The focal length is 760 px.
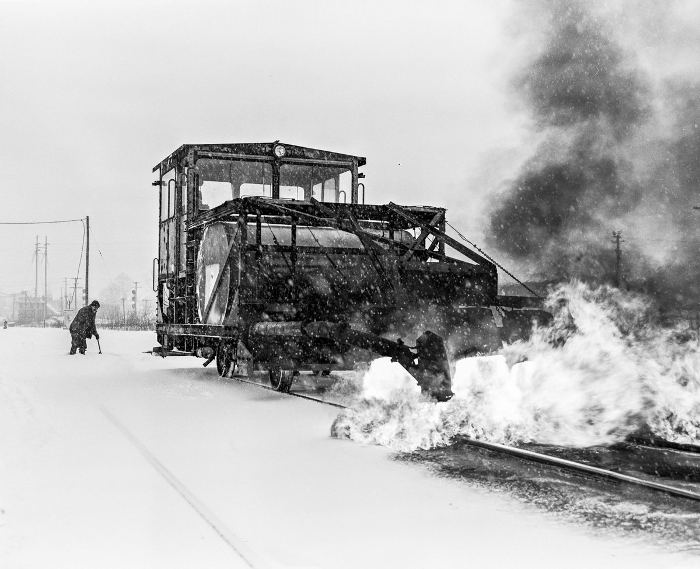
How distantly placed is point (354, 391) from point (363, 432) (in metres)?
3.42

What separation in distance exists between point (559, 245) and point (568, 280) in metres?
0.43

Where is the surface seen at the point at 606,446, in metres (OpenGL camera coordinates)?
(1.99, -1.26, -5.90)

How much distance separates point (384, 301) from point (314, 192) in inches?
155

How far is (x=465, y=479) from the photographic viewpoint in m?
4.81

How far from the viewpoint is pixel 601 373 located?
6.92 metres

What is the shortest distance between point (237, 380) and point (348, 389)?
86.0 inches

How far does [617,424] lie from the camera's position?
674 centimetres

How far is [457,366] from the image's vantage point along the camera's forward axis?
7.57m

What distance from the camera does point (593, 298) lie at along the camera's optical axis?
800 centimetres

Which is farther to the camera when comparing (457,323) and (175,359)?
(175,359)

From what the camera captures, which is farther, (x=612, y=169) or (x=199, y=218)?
(x=199, y=218)

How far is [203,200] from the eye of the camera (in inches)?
435

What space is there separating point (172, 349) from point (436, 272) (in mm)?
5578

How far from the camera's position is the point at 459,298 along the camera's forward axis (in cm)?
860

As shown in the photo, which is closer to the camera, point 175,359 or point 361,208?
point 361,208

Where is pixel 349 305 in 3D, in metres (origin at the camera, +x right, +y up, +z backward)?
(0.00, -0.24, -8.59)

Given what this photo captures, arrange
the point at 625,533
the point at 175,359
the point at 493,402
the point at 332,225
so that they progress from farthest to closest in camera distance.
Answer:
the point at 175,359
the point at 332,225
the point at 493,402
the point at 625,533

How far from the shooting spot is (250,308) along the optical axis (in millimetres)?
8148

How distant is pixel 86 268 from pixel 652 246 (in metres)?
40.7

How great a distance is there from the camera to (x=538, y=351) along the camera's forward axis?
7.28m

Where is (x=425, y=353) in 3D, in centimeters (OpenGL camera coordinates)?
(66, -59, -659)

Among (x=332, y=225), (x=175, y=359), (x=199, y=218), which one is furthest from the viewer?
(x=175, y=359)
